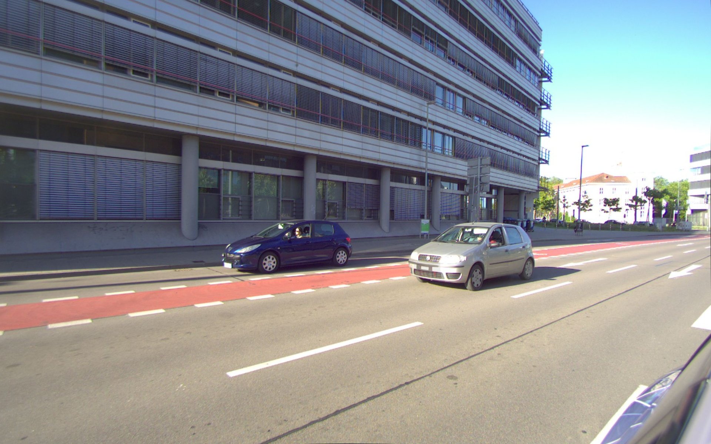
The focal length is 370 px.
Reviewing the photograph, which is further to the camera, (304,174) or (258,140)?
(304,174)

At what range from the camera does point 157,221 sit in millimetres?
13894

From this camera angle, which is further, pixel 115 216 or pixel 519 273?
pixel 115 216

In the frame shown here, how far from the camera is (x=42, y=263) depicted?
33.4ft

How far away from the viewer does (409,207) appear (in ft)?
83.3

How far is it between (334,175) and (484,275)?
1308cm

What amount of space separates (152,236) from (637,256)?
64.1 feet

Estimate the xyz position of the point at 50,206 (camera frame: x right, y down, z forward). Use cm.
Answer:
(-966, -36, 1181)

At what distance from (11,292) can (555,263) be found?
14725 mm

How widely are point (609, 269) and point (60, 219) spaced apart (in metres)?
17.3

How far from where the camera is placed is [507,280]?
9.13 metres

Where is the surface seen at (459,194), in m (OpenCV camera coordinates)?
(8.92, -1.88, 30.32)

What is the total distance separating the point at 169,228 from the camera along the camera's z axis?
14.0 meters

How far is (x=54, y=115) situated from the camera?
38.9ft

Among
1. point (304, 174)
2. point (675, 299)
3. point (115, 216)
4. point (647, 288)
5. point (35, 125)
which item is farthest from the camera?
point (304, 174)

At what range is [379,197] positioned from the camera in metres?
23.0

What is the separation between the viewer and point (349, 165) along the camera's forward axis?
21.3 meters

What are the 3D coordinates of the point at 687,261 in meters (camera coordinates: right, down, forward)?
(12.46, 1.56, 13.60)

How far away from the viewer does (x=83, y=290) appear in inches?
298

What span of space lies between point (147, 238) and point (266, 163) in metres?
6.29

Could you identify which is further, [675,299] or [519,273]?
[519,273]

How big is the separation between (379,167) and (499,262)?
50.3ft

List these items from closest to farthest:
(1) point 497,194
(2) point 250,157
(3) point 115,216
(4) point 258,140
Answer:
(3) point 115,216 → (4) point 258,140 → (2) point 250,157 → (1) point 497,194
